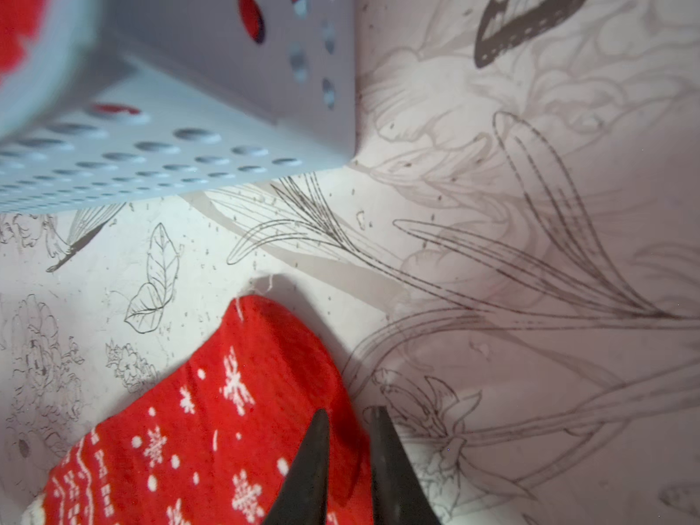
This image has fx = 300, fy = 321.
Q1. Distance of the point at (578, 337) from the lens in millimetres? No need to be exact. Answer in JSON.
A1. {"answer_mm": 79}

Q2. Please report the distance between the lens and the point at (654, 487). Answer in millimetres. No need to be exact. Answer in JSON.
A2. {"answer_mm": 73}

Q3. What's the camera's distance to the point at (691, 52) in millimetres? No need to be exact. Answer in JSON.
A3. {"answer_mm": 68}

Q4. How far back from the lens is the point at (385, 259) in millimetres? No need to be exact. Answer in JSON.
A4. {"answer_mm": 103}

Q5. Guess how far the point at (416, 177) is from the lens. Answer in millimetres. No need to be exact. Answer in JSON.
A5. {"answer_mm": 97}

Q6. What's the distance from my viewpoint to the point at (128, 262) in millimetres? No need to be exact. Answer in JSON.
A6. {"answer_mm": 177}

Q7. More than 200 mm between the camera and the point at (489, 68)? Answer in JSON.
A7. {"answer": false}

